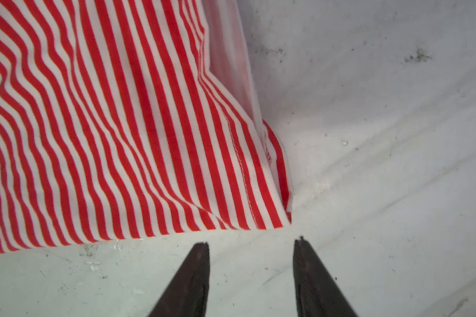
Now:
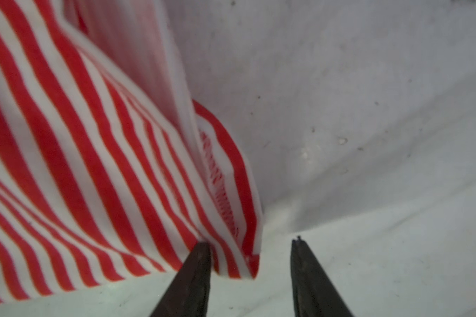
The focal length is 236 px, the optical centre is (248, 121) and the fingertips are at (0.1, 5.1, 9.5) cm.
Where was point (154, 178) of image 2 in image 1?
[228, 160]
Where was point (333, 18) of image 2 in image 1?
[336, 69]
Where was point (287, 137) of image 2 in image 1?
[309, 139]
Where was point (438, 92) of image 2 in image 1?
[405, 114]
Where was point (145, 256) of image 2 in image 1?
[213, 215]
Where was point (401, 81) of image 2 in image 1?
[380, 106]
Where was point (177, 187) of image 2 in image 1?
[242, 165]
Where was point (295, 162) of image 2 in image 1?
[314, 156]
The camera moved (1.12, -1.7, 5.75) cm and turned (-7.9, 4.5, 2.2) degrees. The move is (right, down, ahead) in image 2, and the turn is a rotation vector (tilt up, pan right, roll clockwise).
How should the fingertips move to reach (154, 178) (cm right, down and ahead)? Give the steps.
Match in image 1: (228, 160)
Lens distortion: small
With the camera's turn undone = (228, 160) rotated by (7.9, -4.5, -2.2) degrees = (210, 128)
Disparity in x = 210 − 154 = 56 px
Pixels from centre = 210 − 248 = -38 px
Depth = (focal length × move right − pixels from centre × move ahead) / disparity = (236 × 1.12 − (-38) × 5.75) / 56 = (264.32 − (-218.5)) / 56 = 482.82 / 56 = 8.6 cm
Right of the camera ≈ -3.4 cm
Down from the camera ≈ 1.9 cm
From the fingertips = (right, down, depth) − fingertips = (-3.4, 1.9, 8.6) − (0.1, 5.1, 9.5) = (-3.5, -3.2, -0.9) cm
Would closing now pinch that exact spot? no
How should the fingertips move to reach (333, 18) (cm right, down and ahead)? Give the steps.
Match in image 1: (336, 69)
Lens distortion: small
With the camera's turn undone = (336, 69) rotated by (7.9, -4.5, -2.2) degrees = (316, 32)
Disparity in x = 316 − 333 = -17 px
Pixels from centre = 316 − 248 = 68 px
Depth = (focal length × move right − pixels from centre × move ahead) / disparity = (236 × 1.12 − 68 × 5.75) / (-17) = (264.32 − 391) / (-17) = -126.68 / (-17) = 7.5 cm
Right of the camera ≈ 2.7 cm
Down from the camera ≈ -3.0 cm
From the fingertips = (right, down, depth) − fingertips = (2.7, -3.0, 7.5) − (0.1, 5.1, 9.5) = (2.6, -8.1, -2.0) cm
Would closing now pinch that exact spot? no
